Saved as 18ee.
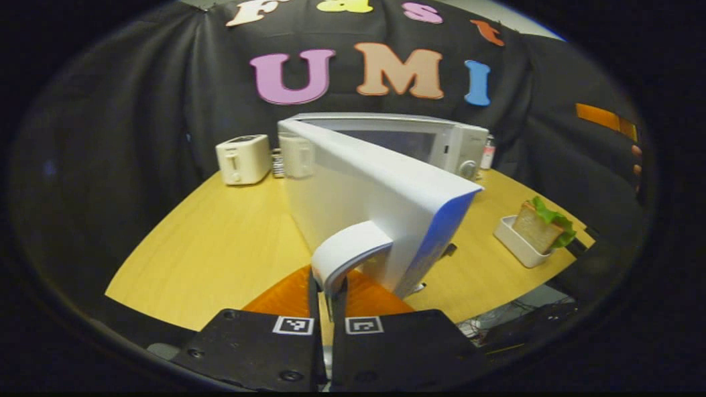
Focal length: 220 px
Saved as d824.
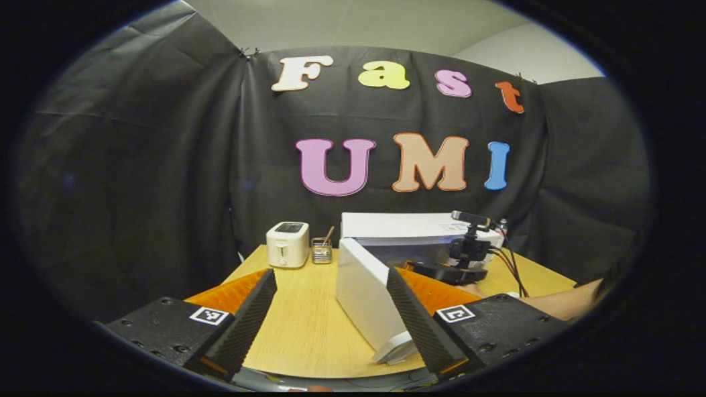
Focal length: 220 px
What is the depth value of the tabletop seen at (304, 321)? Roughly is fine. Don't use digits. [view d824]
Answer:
Forty-four centimetres
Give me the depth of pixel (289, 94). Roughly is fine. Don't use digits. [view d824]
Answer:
Seventy-nine centimetres
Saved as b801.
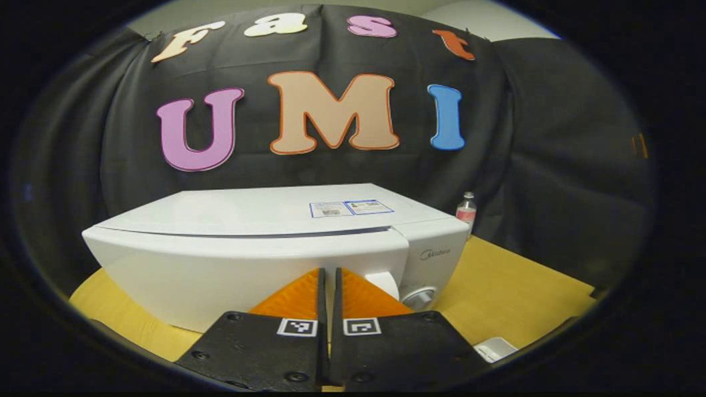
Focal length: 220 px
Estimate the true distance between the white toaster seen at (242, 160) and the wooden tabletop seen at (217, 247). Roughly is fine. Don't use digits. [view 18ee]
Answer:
Thirty-one centimetres
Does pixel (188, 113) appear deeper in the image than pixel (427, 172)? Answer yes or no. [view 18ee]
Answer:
Yes
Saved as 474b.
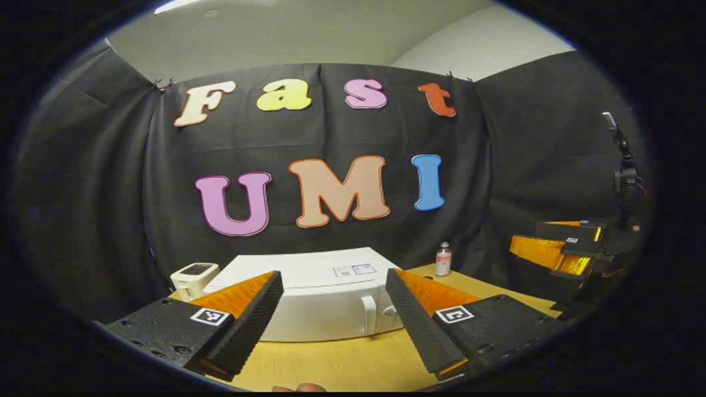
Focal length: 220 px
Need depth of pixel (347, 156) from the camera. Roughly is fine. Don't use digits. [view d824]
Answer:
Eighty-five centimetres
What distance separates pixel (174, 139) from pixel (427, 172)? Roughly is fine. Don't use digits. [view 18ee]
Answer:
Ninety centimetres
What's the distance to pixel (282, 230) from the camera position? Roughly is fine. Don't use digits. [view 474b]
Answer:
Fifty-nine centimetres
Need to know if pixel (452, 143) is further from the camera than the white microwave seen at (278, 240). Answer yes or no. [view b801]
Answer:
Yes
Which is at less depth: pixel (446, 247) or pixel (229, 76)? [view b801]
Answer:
Pixel (446, 247)
